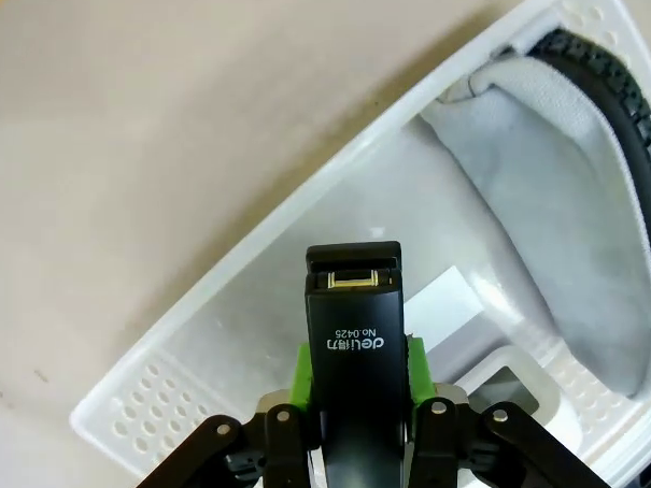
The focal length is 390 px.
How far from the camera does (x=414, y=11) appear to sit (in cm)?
17.2

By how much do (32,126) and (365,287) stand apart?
0.649 ft

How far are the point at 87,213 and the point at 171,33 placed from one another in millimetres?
102

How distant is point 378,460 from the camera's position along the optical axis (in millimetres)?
112

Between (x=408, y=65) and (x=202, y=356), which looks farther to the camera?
(x=202, y=356)

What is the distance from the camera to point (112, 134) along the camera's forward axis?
0.173 m

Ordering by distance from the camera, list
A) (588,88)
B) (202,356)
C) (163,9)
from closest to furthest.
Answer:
(588,88)
(163,9)
(202,356)

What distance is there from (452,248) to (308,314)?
0.118 m

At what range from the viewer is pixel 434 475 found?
0.075 metres

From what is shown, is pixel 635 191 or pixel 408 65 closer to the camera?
pixel 635 191

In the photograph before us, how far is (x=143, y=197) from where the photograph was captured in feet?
0.599

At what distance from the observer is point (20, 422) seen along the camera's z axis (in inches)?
8.18

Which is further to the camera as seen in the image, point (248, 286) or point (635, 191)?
point (248, 286)

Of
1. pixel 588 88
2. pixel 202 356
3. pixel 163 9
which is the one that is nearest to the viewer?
pixel 588 88

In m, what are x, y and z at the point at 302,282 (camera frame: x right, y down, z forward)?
(-0.012, 0.020, 0.199)

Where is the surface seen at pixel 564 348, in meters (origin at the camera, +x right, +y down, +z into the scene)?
(0.159, 0.068, 0.219)

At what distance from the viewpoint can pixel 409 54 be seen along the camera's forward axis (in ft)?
0.582

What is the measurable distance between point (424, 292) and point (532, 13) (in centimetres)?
14.8

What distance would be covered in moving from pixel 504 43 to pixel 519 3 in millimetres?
109

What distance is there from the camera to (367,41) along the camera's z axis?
174mm

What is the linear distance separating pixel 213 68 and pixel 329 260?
120mm

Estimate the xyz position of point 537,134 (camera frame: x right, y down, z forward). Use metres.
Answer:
(0.075, -0.040, 0.120)

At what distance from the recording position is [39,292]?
0.187 m
